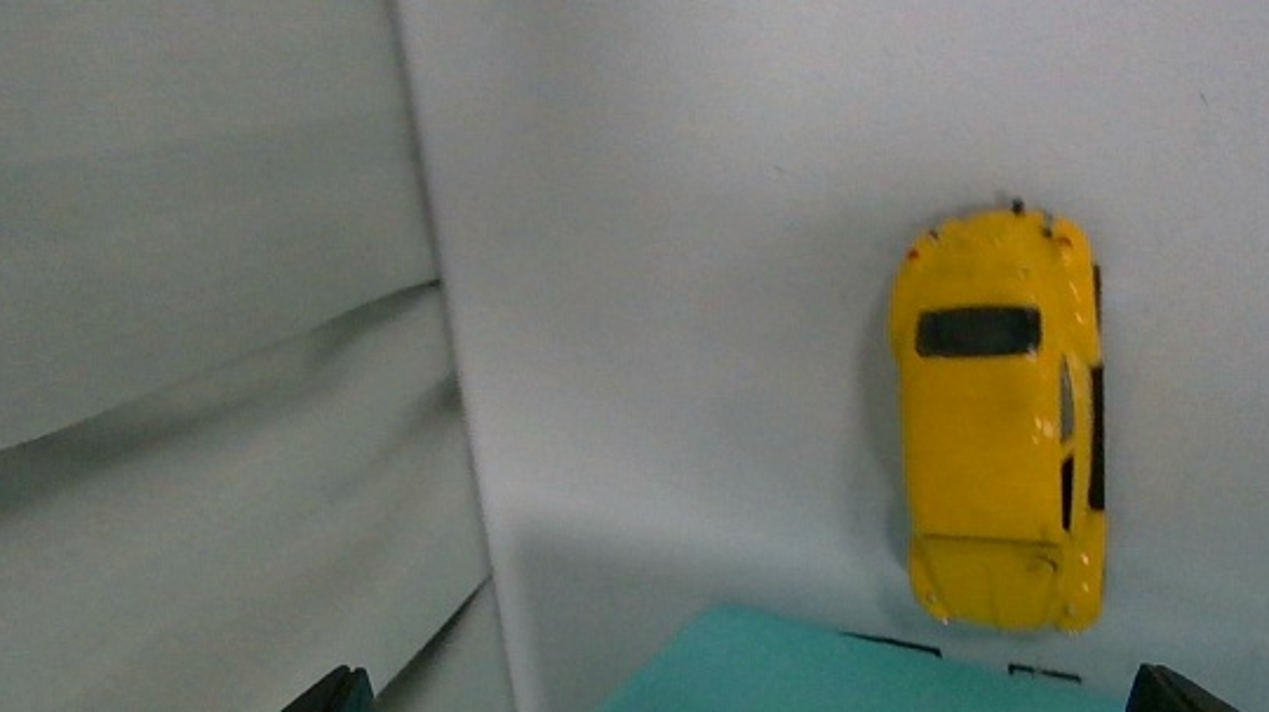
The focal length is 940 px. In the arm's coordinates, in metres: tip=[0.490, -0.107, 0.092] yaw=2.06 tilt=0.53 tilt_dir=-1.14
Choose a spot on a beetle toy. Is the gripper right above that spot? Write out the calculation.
Beetle toy: pixel (999, 421)
Where the gripper would land: (992, 336)
Gap right in the picture ~ 0.006 m
Gap up in the picture ~ -0.017 m
Picture right, in the arm's axes = (cos(yaw), sin(yaw)) = (cos(2.06), sin(2.06)) = (-0.470, 0.883)
Picture up, in the arm's axes = (-sin(yaw), cos(yaw)) = (-0.883, -0.470)
Move = gap right * picture right + gap up * picture up = 0.006 * (-0.470, 0.883) + (-0.017) * (-0.883, -0.470) = (0.012, 0.013) m
Goal = tip + move = (0.490, -0.107) + (0.012, 0.013) = (0.502, -0.094) m
Length of the move = sqrt(0.012**2 + 0.013**2) = 0.018 m
Lined up (within 0.02 m)? 0.018 < 0.02, so yes
